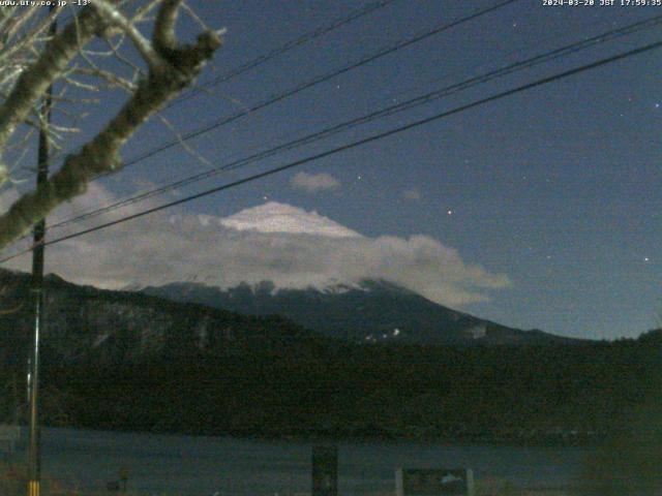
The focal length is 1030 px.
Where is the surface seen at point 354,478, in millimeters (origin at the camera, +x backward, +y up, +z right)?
(-32125, -7244, 729)

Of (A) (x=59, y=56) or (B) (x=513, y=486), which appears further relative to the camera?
(B) (x=513, y=486)

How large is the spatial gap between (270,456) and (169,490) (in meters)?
18.6

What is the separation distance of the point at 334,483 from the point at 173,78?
1510cm

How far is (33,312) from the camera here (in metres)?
21.0

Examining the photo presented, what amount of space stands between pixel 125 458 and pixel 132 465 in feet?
16.5

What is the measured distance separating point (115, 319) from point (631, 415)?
5724 centimetres

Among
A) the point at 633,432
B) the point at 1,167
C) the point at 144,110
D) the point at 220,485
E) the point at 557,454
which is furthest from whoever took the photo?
the point at 557,454

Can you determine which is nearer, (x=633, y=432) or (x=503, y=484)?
(x=633, y=432)

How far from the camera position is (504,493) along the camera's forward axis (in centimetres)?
2355

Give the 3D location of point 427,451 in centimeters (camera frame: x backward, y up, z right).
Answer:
(-4978, -987, 470)

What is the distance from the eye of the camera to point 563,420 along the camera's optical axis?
73438mm

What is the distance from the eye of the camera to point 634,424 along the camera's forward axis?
22391 millimetres

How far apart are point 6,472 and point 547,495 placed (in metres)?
14.1

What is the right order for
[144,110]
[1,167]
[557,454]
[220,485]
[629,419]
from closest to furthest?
[144,110]
[1,167]
[629,419]
[220,485]
[557,454]

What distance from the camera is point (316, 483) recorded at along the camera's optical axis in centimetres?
1916

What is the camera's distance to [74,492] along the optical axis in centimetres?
2481

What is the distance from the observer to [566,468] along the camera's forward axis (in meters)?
36.8

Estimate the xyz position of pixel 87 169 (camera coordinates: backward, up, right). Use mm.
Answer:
(-5219, 398, -1240)

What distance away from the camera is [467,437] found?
69.6 metres

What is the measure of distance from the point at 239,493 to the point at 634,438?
35.9 feet

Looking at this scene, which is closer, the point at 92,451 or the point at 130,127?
the point at 130,127

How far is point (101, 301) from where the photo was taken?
7206 cm
